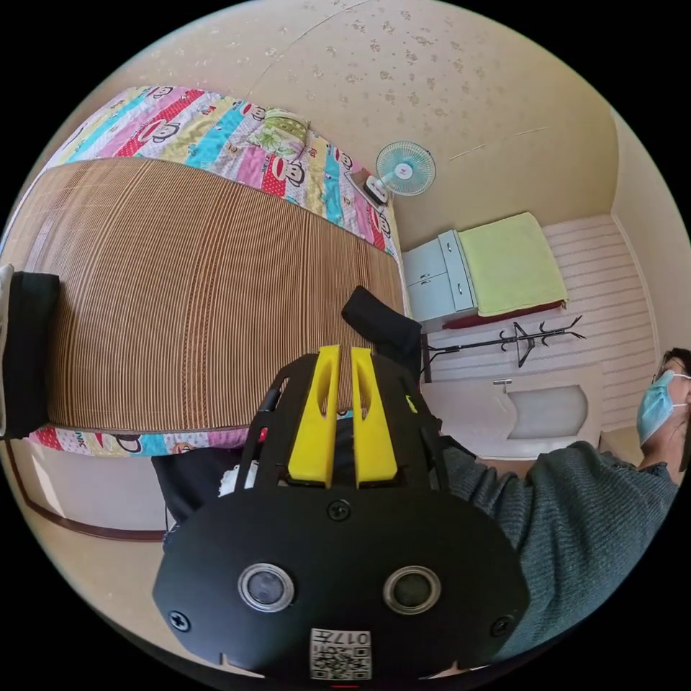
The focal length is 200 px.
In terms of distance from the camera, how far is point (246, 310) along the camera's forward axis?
0.58 m

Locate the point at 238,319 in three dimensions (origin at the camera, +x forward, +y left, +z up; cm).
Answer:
(56.0, 33.5, 9.8)

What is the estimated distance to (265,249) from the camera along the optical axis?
2.082 feet

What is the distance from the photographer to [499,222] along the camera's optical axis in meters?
1.62

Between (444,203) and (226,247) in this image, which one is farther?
(444,203)

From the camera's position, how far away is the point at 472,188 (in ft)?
4.26

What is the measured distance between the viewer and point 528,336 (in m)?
1.70

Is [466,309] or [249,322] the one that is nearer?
[249,322]

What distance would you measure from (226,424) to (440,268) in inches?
93.88

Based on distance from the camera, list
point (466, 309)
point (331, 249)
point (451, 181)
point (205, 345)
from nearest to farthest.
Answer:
point (205, 345) < point (331, 249) < point (451, 181) < point (466, 309)

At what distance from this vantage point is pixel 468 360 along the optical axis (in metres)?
2.27

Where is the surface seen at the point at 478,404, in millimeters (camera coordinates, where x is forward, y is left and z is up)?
(2279, -1693, -698)

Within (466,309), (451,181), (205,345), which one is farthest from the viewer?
(466,309)

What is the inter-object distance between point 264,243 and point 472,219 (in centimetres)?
226.0

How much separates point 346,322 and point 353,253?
0.39 m

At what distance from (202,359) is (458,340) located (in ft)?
8.38

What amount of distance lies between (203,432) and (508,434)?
303.6cm

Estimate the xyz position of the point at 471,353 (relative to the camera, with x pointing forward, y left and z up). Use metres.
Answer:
(2.231, -1.517, -0.029)

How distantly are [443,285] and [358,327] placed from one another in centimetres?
165.5

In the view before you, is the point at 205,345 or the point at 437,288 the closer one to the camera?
the point at 205,345

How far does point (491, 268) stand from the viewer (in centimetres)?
175.4

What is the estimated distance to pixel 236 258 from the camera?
55.8 centimetres

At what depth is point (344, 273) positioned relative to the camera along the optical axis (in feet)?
2.96
